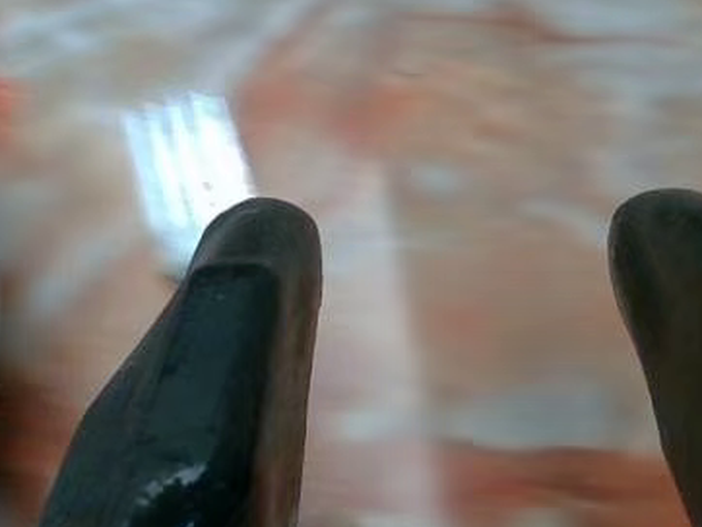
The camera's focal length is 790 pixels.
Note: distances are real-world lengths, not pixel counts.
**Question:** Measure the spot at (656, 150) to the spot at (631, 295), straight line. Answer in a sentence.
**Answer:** The spot at (631, 295) lies at a distance from the spot at (656, 150) of about 12.1 cm.

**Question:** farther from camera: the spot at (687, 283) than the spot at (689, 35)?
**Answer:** no

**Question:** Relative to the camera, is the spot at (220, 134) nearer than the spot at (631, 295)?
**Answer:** no

